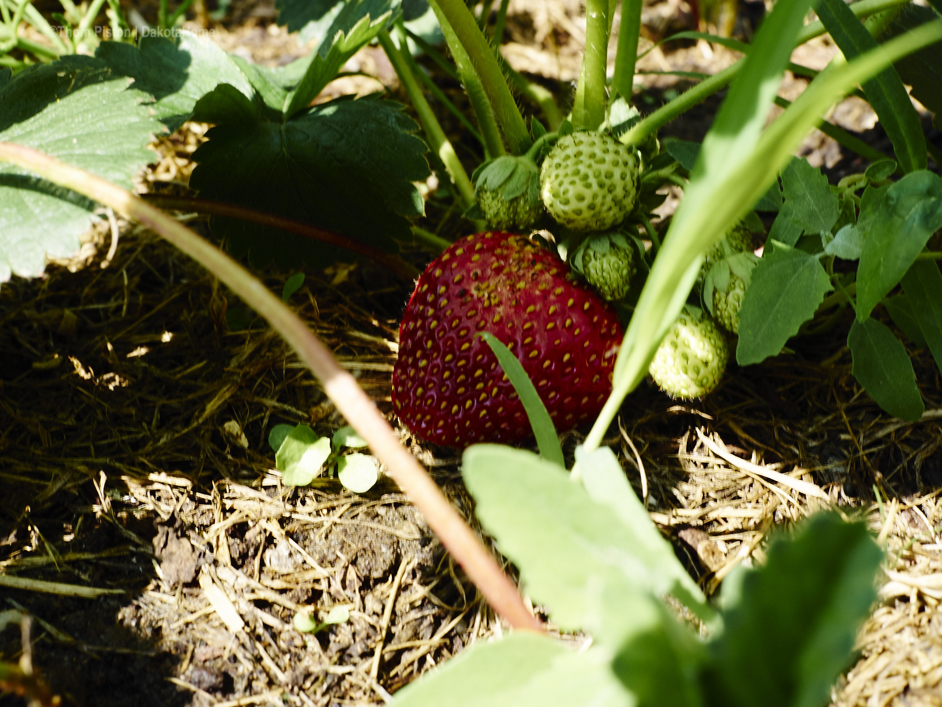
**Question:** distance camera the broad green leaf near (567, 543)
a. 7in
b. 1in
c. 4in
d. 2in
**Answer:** c

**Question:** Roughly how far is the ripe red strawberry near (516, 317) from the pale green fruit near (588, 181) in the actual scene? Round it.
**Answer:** 1in

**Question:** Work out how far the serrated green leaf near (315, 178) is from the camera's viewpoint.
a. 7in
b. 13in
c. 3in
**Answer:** a

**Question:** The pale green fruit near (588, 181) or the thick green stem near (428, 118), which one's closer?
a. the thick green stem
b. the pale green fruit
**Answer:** b

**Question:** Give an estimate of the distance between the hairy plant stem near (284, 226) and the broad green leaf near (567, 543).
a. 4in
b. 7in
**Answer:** a

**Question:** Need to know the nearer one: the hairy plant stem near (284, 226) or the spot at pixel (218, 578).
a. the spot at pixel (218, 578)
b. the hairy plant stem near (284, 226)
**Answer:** a

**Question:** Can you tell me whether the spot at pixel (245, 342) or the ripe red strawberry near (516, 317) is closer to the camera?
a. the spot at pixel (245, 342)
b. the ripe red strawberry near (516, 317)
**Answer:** b

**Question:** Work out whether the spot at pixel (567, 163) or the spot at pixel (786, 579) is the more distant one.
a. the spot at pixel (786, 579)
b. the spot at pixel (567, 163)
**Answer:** b

